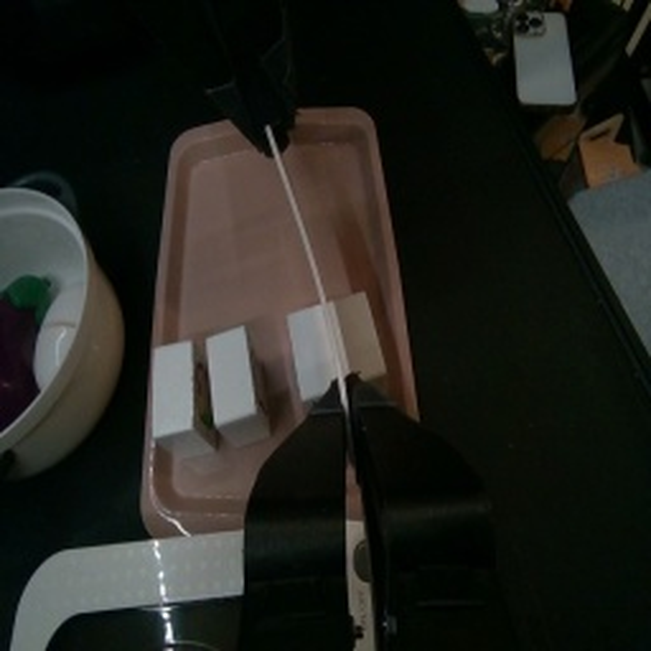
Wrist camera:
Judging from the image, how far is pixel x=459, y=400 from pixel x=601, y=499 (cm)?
approx 8.1 centimeters

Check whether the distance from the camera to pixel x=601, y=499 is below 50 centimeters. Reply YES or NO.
YES

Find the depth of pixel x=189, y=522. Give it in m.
About 0.211 meters from the camera.

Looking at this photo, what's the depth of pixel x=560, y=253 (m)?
Roughly 0.262 meters from the viewpoint.

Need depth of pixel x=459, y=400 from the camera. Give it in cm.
Roughly 23.1 centimeters from the viewpoint.

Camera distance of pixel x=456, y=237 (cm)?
Around 26.9 centimeters.

